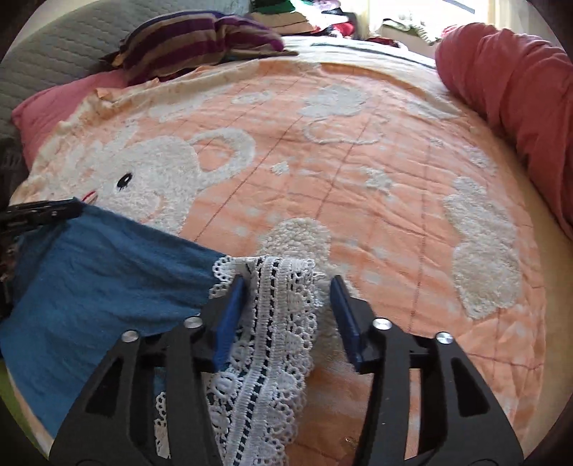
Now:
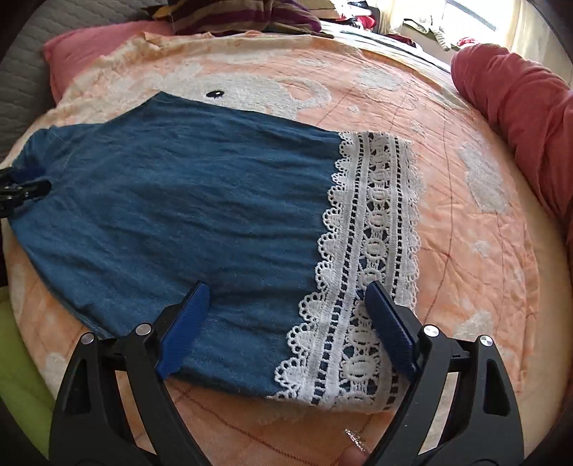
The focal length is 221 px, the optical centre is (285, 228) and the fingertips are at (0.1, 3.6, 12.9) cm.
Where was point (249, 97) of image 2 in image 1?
[151, 182]
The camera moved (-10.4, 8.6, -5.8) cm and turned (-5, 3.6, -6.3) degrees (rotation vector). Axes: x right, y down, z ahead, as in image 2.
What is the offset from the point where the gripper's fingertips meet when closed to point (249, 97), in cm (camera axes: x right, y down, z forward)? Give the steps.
Match in image 1: (151, 182)
Lens distortion: too large to triangulate
Depth ≈ 24.8 cm
Right of the camera ≈ -4.7 cm
Down from the camera ≈ -17.0 cm
Offset = (right, down, depth) - fingertips = (-4.7, -17.0, 24.8) - (0.1, 3.6, 12.9) = (-4.8, -20.6, 11.9) cm
Between the fingers? no
